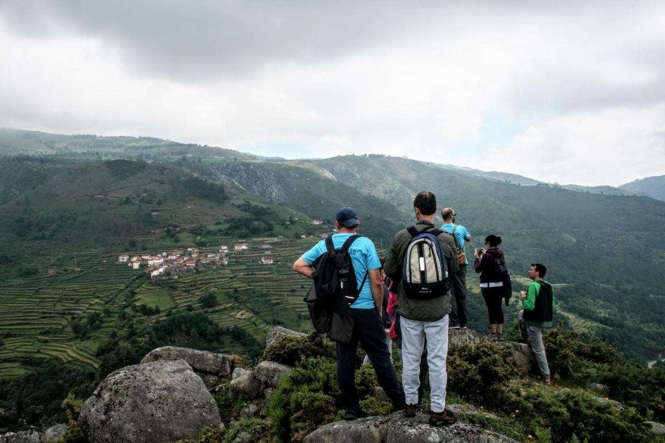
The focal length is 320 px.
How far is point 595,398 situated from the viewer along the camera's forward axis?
4.51m

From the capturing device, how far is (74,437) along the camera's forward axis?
16.0 feet

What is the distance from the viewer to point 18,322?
4594 cm

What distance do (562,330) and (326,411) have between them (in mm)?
7056

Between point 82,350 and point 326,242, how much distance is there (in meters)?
49.5

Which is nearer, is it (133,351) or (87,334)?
(133,351)

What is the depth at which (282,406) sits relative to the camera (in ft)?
13.9

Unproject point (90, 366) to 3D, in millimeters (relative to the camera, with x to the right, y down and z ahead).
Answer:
(-26698, 16059, 35750)

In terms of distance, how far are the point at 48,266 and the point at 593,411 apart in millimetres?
92005

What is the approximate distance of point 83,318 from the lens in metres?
46.7

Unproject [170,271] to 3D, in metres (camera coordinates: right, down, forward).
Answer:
(-32.34, 9.93, 64.50)

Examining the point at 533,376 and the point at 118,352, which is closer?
the point at 533,376

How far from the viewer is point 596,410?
12.8 feet

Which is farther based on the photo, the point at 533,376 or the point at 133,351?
the point at 133,351

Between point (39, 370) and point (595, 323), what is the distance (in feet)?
322

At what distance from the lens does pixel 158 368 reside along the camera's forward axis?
568cm

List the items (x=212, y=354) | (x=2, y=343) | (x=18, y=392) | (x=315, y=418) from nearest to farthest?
(x=315, y=418)
(x=212, y=354)
(x=18, y=392)
(x=2, y=343)

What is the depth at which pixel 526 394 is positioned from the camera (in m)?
4.76

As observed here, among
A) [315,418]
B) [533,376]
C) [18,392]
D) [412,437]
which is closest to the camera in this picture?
[412,437]

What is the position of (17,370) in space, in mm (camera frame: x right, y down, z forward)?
(-35061, 16619, 36094)

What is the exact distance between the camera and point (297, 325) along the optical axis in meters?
50.6

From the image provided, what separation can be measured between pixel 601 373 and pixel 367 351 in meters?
5.05

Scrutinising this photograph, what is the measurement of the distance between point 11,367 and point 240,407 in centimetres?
4835
